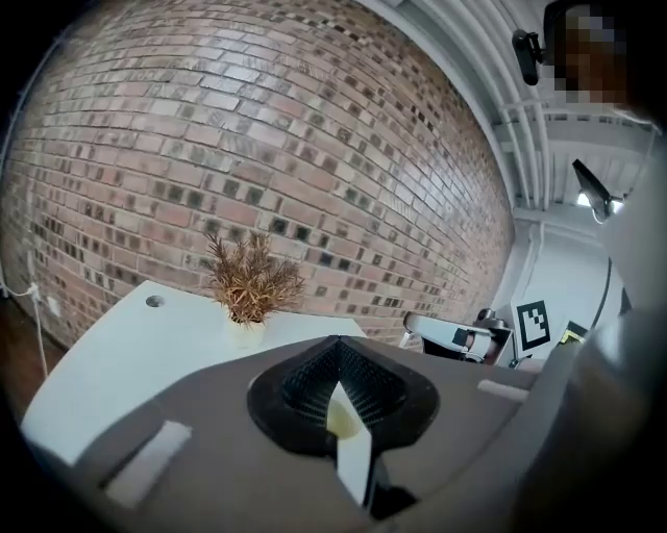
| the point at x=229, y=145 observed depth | 32.7 cm. |
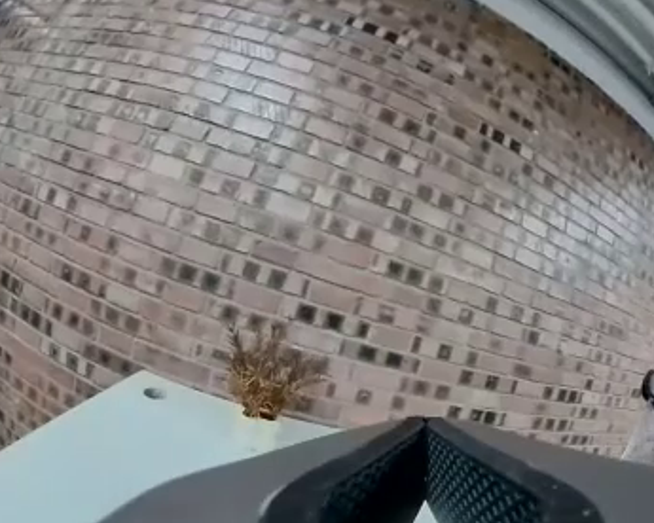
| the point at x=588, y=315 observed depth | 74.7 cm. |
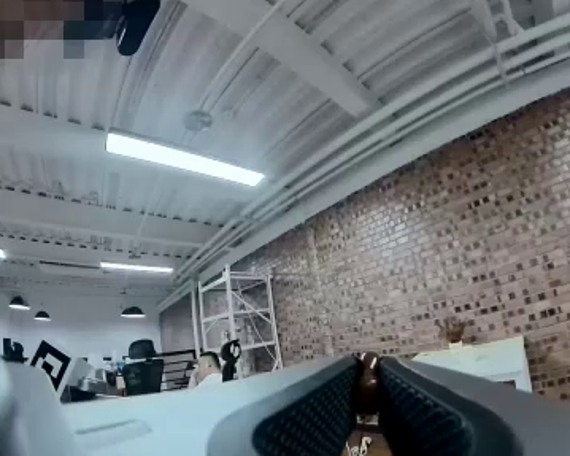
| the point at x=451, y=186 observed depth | 154.6 cm. |
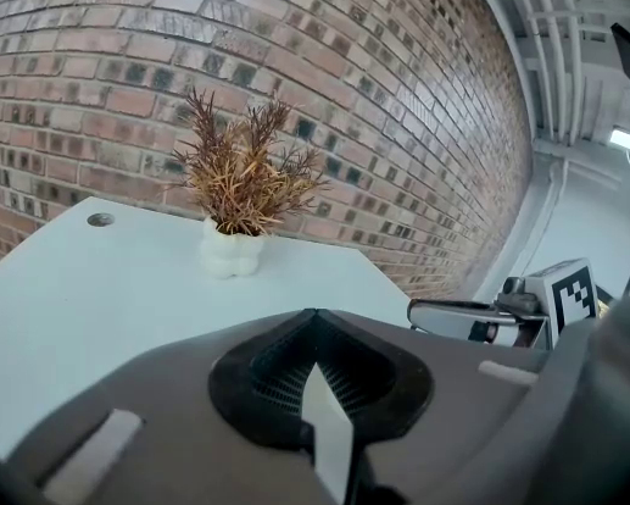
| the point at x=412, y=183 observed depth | 60.7 cm. |
